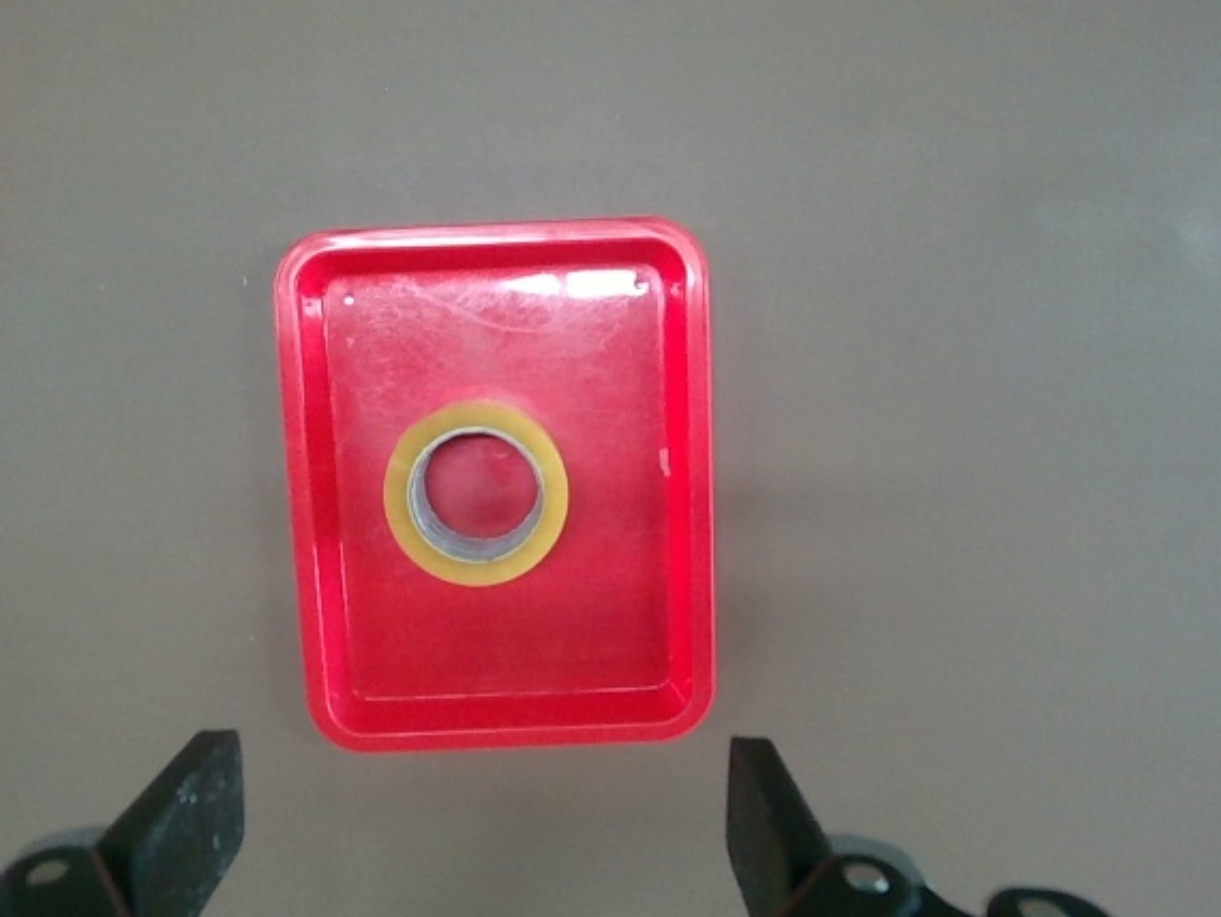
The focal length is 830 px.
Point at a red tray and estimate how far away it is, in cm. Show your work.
Pixel: (495, 386)
Edge pixels: (488, 226), (508, 744)
Apparent size = sqrt((508 - 488)**2 + (744 - 226)**2) = 518 px
True size ~ 33.3 cm
Distance from the camera = focal length * true size / apparent size = 830 * 33.3 / 518 = 53.4 cm
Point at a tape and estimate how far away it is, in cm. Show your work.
Pixel: (463, 560)
Edge pixels: (384, 493), (568, 493)
Apparent size = 568 - 384 = 184 px
True size ~ 11.1 cm
Distance from the camera = focal length * true size / apparent size = 830 * 11.1 / 184 = 50.1 cm
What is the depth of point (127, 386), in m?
0.543
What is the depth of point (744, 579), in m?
0.560
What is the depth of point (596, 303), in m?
0.536
